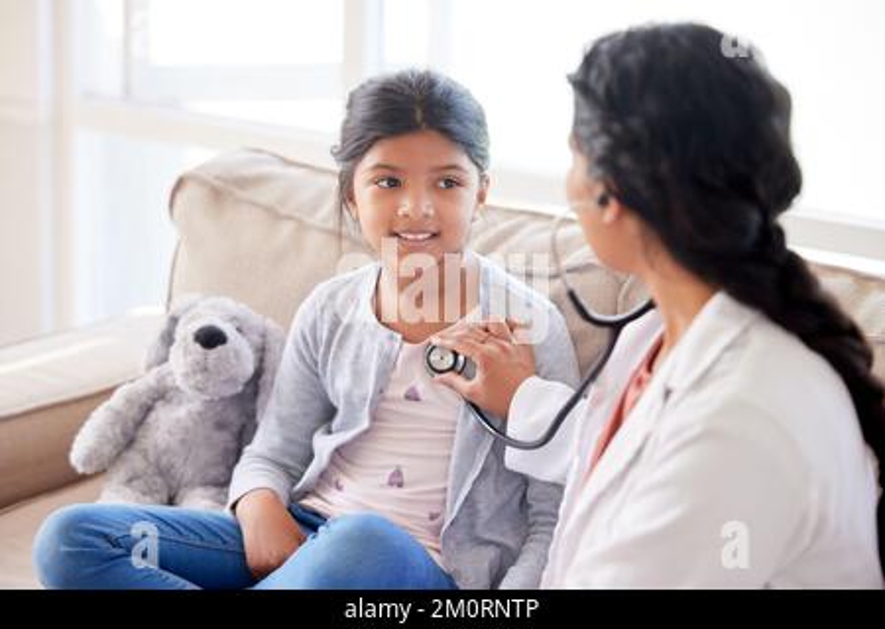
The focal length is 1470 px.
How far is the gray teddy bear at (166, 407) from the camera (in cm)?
191.5
